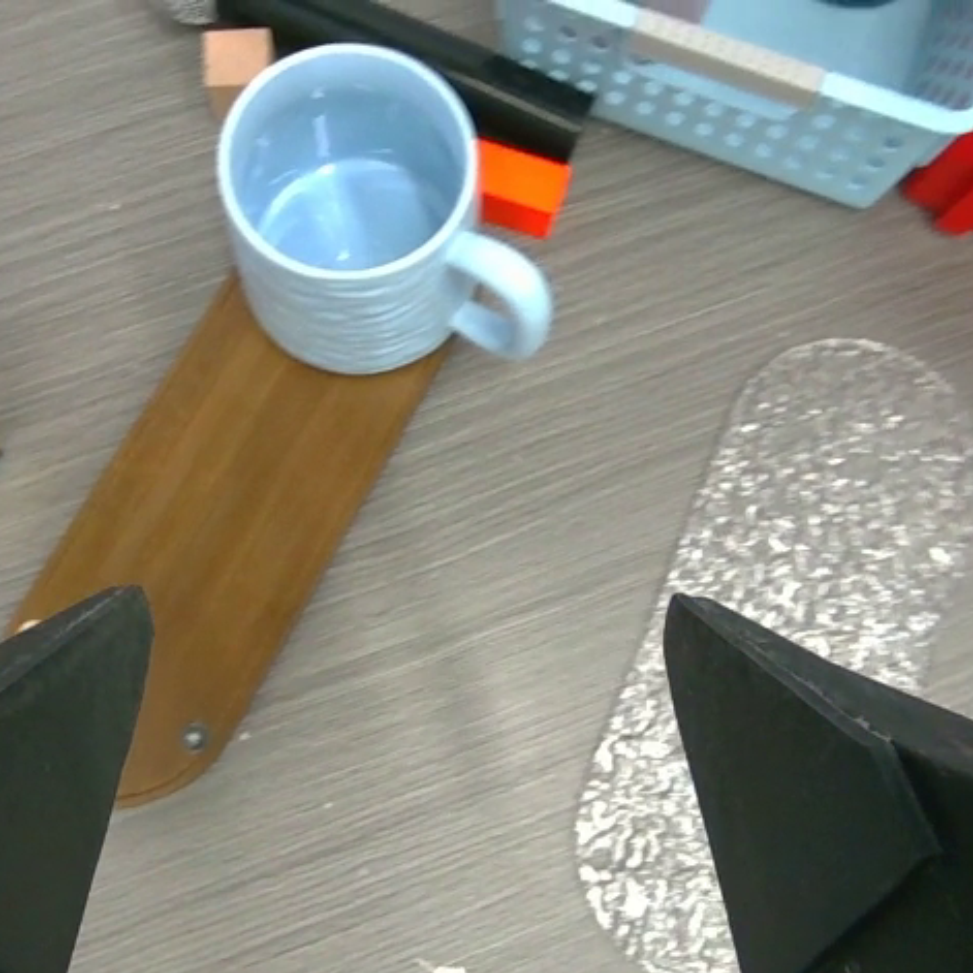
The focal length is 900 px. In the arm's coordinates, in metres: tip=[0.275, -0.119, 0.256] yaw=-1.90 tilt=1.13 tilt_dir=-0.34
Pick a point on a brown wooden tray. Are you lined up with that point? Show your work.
Brown wooden tray: at (246, 465)
Where the gripper would land if lowered straight down: (401, 687)
Offset right in the picture ≈ -0.065 m
Offset up in the picture ≈ 0.090 m
Picture right, in the arm's axes = (cos(yaw), sin(yaw)) = (cos(-1.90), sin(-1.90)) = (-0.323, -0.946)
Picture up, in the arm's axes = (-sin(yaw), cos(yaw)) = (0.946, -0.323)
Move = offset right × picture right + offset up × picture up = -0.065 × (-0.323, -0.946) + 0.090 × (0.946, -0.323) = (0.106, 0.032) m
Target = tip + move = (0.275, -0.119) + (0.106, 0.032) = (0.381, -0.087) m
Distance to move = √(0.106² + 0.032²) = 0.111 m
Lined up (within 0.02 m)? 0.111 ≥ 0.02, so no
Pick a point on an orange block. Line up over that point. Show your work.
Orange block: at (525, 180)
Where the gripper would land if lowered straight down: (401, 687)
Offset right in the picture ≈ 0.056 m
Offset up in the picture ≈ 0.224 m
Picture right, in the arm's axes = (cos(yaw), sin(yaw)) = (cos(-1.90), sin(-1.90)) = (-0.323, -0.946)
Picture up, in the arm's axes = (-sin(yaw), cos(yaw)) = (0.946, -0.323)
Move = offset right × picture right + offset up × picture up = 0.056 × (-0.323, -0.946) + 0.224 × (0.946, -0.323) = (0.194, -0.125) m
Target = tip + move = (0.275, -0.119) + (0.194, -0.125) = (0.469, -0.244) m
Distance to move = √(0.194² + (-0.125)²) = 0.231 m
Already lined up (within 0.02 m)? 0.231 ≥ 0.02, so no
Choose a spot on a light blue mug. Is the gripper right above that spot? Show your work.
Light blue mug: at (350, 160)
Where the gripper would land if lowered straight down: (401, 687)
Offset right in the picture ≈ -0.023 m
Offset up in the picture ≈ 0.222 m
Picture right, in the arm's axes = (cos(yaw), sin(yaw)) = (cos(-1.90), sin(-1.90)) = (-0.323, -0.946)
Picture up, in the arm's axes = (-sin(yaw), cos(yaw)) = (0.946, -0.323)
Move = offset right × picture right + offset up × picture up = -0.023 × (-0.323, -0.946) + 0.222 × (0.946, -0.323) = (0.217, -0.050) m
Target = tip + move = (0.275, -0.119) + (0.217, -0.050) = (0.492, -0.169) m
Distance to move = √(0.217² + (-0.050)²) = 0.223 m
Lined up (within 0.02 m)? 0.223 ≥ 0.02, so no
